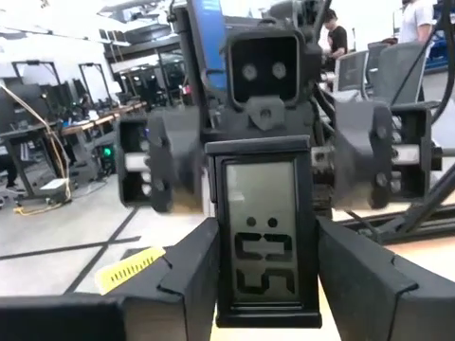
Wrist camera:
Compared to the black-framed rectangle at [260, 312], which way vertically is the grey display at [260, 206] in the image, down or up? -> Up.
Looking at the gripper camera image, is the grey display at [260, 206] narrower than 4.2 cm? -> Yes.
